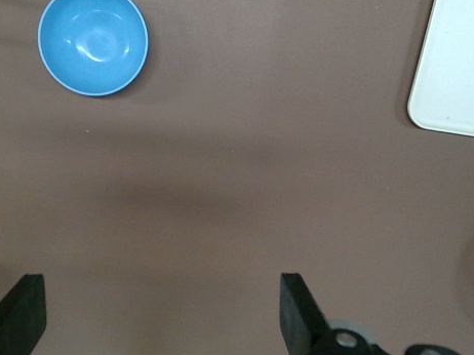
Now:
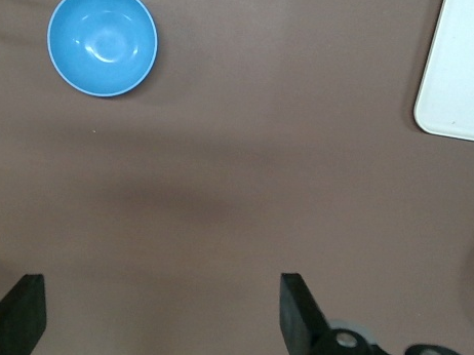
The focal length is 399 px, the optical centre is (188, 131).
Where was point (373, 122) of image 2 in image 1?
[367, 118]
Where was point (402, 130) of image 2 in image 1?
[396, 126]
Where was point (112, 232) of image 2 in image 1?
[107, 231]
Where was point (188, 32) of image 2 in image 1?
[179, 30]
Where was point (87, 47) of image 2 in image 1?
[79, 47]
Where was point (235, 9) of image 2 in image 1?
[226, 7]
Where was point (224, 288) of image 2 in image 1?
[220, 287]
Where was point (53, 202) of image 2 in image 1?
[48, 202]
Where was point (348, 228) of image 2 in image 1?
[343, 224]
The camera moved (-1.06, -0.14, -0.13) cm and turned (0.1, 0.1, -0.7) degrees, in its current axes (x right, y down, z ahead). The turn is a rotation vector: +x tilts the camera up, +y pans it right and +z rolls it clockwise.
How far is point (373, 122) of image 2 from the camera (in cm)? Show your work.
Match in image 1: (367, 118)
Lens distortion: small
With the camera's turn undone = (367, 118) rotated by (-0.1, -0.1, 0.7) degrees = (366, 121)
Parallax in x = 366 - 373 = -7 px, too small to triangulate
Depth by eye ~ 56.0 cm
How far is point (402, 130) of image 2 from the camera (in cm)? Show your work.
Match in image 1: (396, 126)
Lens distortion: small
With the camera's turn undone = (396, 126) rotated by (-0.1, -0.1, 0.7) degrees = (395, 129)
Parallax in x = 395 - 402 = -7 px, too small to triangulate
Depth by eye ~ 56.3 cm
